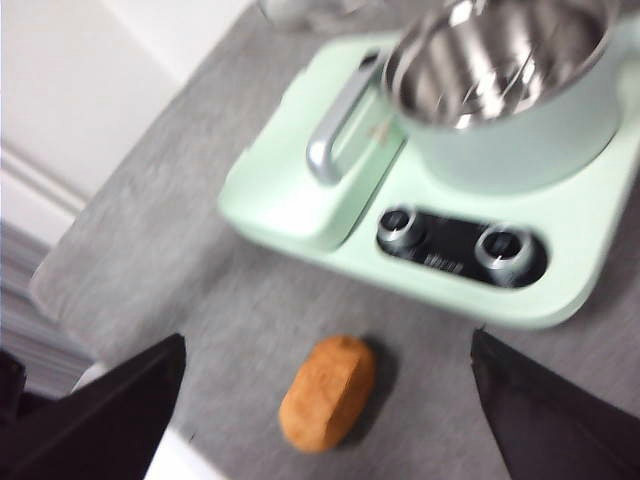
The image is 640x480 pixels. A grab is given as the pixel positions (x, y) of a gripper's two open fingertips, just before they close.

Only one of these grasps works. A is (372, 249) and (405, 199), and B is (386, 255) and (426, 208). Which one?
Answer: B

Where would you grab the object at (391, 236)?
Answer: [[382, 254], [418, 204]]

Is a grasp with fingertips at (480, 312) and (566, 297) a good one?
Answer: No

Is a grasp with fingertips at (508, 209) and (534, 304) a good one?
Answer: No

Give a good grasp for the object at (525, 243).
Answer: [[465, 271], [557, 239]]

